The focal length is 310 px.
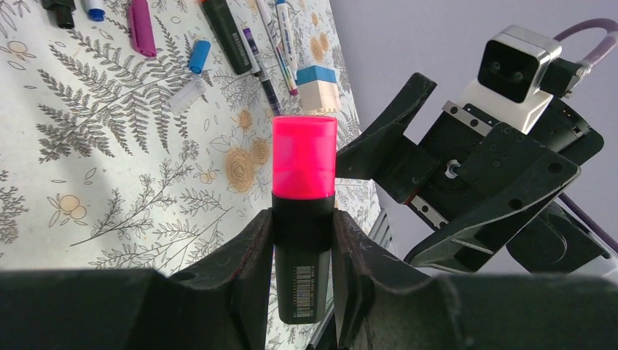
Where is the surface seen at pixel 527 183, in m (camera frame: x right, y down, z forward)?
(0.140, 0.003, 0.200)

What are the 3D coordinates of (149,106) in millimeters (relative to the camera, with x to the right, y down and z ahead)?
(-123, -55, 239)

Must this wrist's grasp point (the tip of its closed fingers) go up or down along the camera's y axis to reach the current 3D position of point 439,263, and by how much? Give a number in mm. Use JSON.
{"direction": "down", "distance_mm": 39}

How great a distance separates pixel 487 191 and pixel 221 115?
0.787 ft

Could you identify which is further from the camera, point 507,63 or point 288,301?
point 507,63

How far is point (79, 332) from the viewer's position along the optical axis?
0.098 feet

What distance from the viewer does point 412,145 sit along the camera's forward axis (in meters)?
0.272

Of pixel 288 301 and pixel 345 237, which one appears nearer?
pixel 345 237

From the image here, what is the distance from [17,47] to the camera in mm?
173

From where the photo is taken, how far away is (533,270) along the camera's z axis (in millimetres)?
283

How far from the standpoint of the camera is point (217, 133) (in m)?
0.296

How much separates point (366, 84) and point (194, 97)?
43.0cm

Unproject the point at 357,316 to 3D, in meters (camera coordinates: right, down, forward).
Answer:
(0.010, 0.029, 0.064)

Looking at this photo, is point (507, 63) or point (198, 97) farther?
point (198, 97)

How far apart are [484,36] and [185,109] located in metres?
0.503

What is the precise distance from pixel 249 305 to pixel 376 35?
606mm

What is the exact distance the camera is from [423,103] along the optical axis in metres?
0.260

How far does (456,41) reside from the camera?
53.5 centimetres

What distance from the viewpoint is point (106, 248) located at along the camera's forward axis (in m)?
0.201

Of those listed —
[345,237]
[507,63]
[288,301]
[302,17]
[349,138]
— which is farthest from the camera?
[349,138]

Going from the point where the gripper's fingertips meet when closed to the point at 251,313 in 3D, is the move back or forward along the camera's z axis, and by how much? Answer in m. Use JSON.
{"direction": "back", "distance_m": 0.075}

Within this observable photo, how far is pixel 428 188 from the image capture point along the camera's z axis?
10.72 inches

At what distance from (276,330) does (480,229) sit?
236 millimetres

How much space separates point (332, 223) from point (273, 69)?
308 mm

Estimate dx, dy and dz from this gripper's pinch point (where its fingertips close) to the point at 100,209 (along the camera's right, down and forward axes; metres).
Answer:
(-0.134, 0.002, 0.051)

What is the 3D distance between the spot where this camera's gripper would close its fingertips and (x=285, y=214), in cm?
2.0

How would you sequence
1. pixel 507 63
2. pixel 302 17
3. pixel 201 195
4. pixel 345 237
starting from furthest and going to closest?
pixel 302 17
pixel 201 195
pixel 507 63
pixel 345 237
